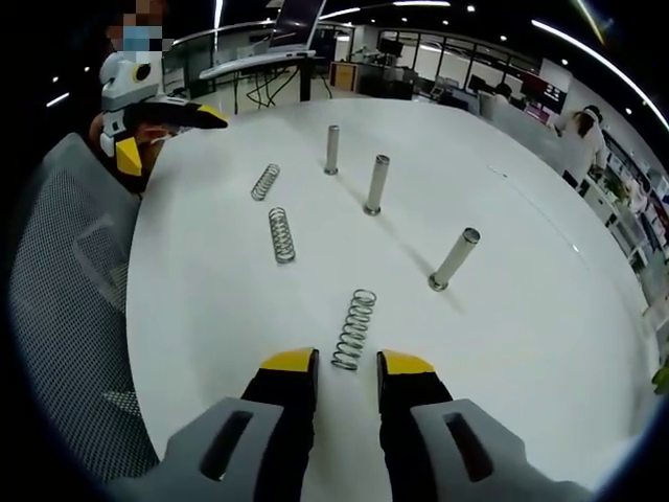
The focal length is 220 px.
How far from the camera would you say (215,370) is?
11.0 centimetres

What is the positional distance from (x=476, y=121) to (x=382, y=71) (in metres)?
4.388

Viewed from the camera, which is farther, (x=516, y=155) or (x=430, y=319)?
(x=516, y=155)

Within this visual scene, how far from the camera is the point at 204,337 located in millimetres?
123

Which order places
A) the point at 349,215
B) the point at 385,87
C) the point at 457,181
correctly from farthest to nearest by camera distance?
the point at 385,87 → the point at 457,181 → the point at 349,215

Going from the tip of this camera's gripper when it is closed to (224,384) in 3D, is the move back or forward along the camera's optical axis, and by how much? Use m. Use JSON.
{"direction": "back", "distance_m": 0.019}

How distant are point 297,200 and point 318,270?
8.8cm

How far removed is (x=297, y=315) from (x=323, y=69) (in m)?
5.987

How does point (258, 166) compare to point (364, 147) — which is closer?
point (258, 166)

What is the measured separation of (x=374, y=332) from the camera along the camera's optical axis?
0.139m

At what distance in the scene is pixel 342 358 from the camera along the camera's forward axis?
0.416 feet

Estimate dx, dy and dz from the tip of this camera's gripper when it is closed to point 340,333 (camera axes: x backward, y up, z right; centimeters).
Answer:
(-1.1, 1.2, -0.6)

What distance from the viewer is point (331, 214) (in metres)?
0.205

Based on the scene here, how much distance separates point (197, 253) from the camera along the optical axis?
164mm

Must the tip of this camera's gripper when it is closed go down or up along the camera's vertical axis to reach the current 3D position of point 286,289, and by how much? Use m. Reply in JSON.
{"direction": "up", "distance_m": 0.038}

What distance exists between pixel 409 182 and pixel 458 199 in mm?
67

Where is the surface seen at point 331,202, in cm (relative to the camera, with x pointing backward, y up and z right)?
(-21.6, 5.3, -1.1)

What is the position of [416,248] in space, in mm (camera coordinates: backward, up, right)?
(-188, 7, 65)

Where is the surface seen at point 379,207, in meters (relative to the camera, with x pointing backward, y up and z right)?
(-0.212, 0.047, 0.036)

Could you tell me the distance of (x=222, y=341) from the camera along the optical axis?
124 millimetres

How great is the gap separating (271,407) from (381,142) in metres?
0.369

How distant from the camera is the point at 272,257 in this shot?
169 millimetres

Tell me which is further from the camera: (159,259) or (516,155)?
(516,155)

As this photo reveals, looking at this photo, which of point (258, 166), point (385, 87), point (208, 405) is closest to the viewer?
point (208, 405)

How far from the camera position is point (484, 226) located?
0.219 m

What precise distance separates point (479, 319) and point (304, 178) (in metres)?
0.227

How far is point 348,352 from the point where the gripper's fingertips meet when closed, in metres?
0.004
